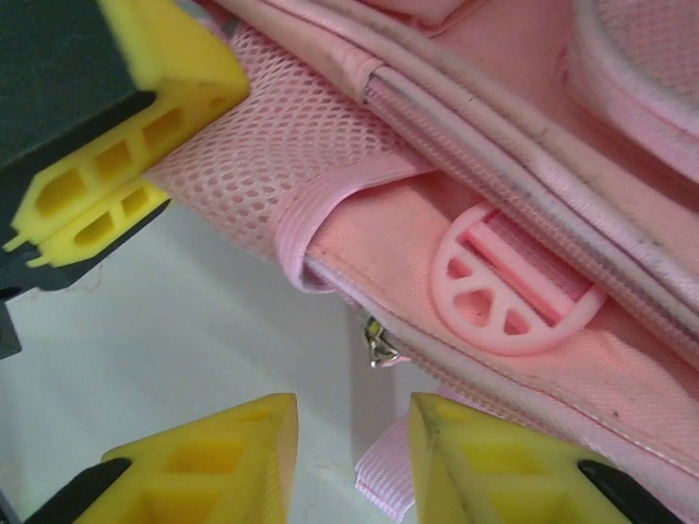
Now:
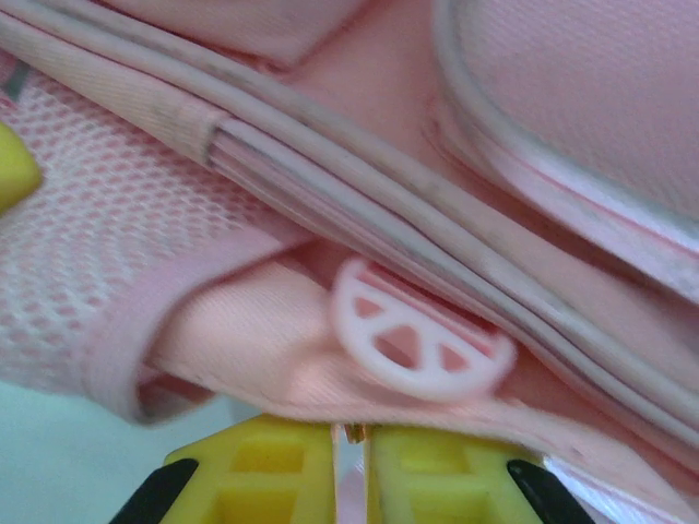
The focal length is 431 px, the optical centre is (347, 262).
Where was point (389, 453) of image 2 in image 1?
on the gripper
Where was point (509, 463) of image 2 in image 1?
on the gripper
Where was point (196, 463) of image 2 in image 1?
on the gripper
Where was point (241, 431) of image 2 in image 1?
on the gripper
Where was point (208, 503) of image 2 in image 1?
on the gripper
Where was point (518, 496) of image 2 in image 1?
on the gripper
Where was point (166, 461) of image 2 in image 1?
on the gripper
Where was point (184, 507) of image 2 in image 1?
on the gripper
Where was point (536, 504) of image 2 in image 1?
on the gripper
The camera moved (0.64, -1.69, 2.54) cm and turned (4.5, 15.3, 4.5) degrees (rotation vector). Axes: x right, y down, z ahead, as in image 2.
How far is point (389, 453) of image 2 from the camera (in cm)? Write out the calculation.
Same point in image 1: it moves with the camera, so can't triangulate
Depth ≈ 6.6 cm
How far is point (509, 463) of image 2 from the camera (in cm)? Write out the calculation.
Same point in image 1: it moves with the camera, so can't triangulate
Depth ≈ 6.3 cm
